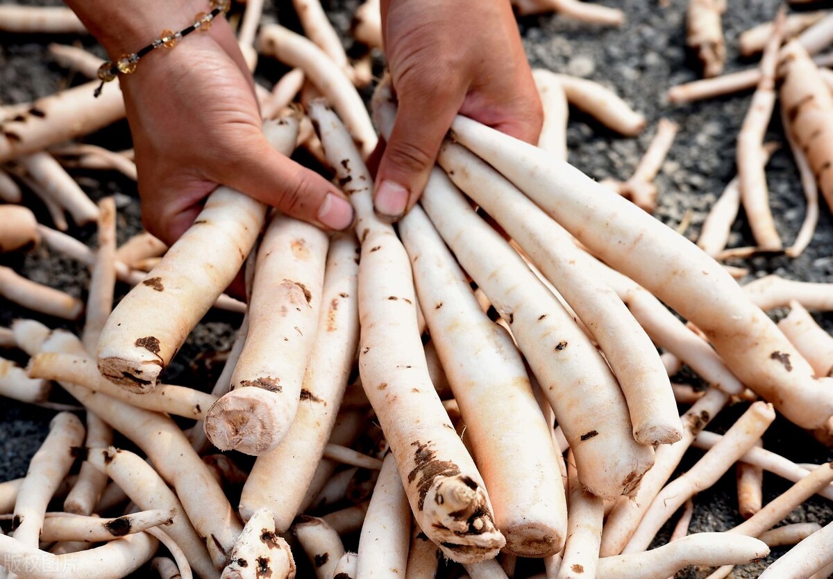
**Between the surface at (811, 273) and the white root vegetable at (407, 376), which is further from where the shot was taken?**
the surface at (811, 273)

**What's the camera's distance to the tan colored root at (317, 394)?**
52.2cm

**How far is the surface at (7, 231) from me, looking through this camera?**
68.1cm

**Which is the closer of the two, the surface at (106, 172) or the surface at (309, 196)?**
the surface at (309, 196)

